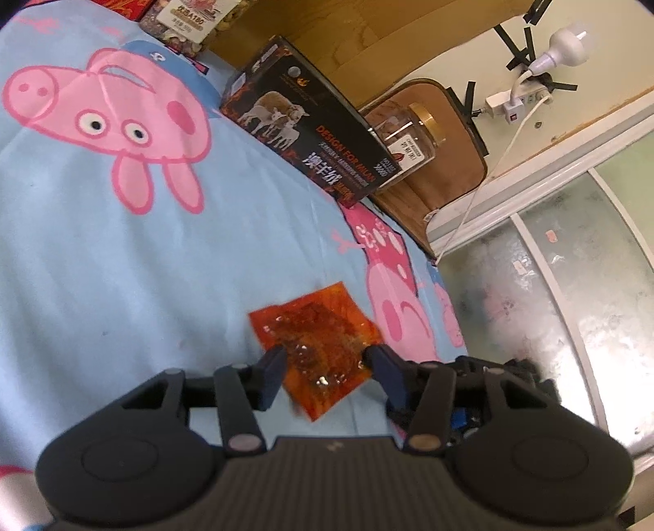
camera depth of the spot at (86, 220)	3.8 inches
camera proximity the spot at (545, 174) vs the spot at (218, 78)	the spot at (218, 78)
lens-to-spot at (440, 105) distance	19.2 inches
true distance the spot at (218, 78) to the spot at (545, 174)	30.5 inches
